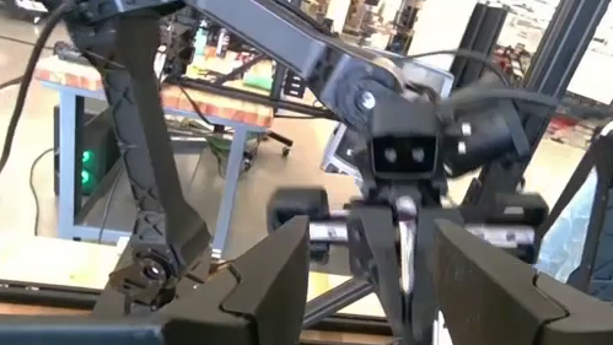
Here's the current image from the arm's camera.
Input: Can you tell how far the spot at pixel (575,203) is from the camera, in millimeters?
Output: 1964 millimeters.
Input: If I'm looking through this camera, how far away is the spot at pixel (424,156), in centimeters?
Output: 26.4 centimeters.
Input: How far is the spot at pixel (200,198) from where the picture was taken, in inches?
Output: 85.9 inches.
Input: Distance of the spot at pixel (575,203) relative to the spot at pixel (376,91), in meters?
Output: 2.150 meters.
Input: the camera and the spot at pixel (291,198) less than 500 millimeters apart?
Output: Yes.
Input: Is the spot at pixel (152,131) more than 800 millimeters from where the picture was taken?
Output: No.
